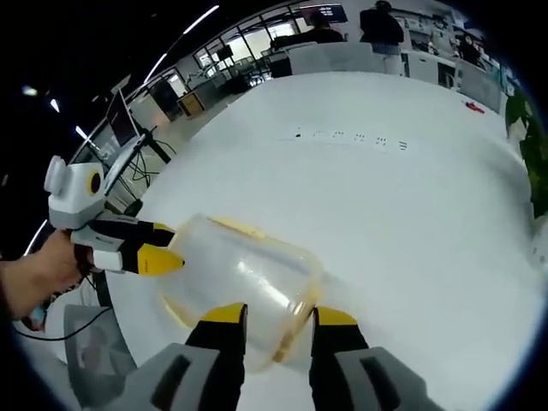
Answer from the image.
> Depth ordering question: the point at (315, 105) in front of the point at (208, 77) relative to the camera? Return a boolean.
true
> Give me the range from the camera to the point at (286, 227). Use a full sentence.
Relative to the camera, the point at (286, 227) sits at a depth of 23.9 cm.
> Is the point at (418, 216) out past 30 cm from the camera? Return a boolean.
false
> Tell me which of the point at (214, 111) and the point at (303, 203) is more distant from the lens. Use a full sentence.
When the point at (214, 111) and the point at (303, 203) are compared by camera distance, the farther is the point at (214, 111).
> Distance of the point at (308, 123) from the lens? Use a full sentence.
The distance between the lens and the point at (308, 123) is 36.3 cm.
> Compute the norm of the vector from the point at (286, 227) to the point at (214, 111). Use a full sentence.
The actual distance between the point at (286, 227) and the point at (214, 111) is close to 411.5 cm.
